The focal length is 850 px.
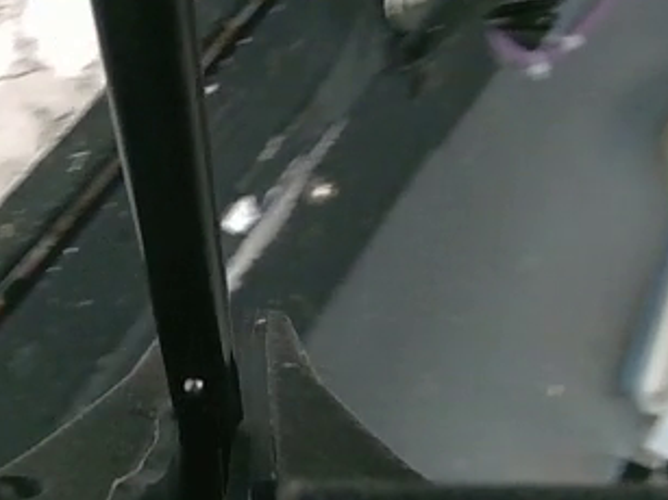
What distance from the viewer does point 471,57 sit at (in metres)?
0.439

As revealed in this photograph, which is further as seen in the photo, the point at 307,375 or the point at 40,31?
the point at 40,31

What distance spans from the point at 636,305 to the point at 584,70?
20.7 cm

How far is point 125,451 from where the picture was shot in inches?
3.28

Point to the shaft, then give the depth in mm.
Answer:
(140,59), 69 mm

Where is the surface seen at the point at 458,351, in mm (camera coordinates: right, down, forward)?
(68, 56, 485)

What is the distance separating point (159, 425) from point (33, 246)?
0.210m

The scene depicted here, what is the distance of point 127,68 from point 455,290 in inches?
16.22

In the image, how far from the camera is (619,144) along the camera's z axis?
22.73 inches

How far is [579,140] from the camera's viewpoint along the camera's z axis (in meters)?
0.539

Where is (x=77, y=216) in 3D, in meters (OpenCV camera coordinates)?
(-0.090, -0.012, 0.293)

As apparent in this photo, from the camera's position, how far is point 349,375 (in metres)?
0.418

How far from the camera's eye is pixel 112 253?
30.6 centimetres

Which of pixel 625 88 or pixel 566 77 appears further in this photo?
pixel 625 88

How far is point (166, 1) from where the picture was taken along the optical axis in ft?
0.216

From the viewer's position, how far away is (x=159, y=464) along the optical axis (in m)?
0.080

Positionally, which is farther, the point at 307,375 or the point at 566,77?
the point at 566,77

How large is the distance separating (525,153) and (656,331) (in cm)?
24.0
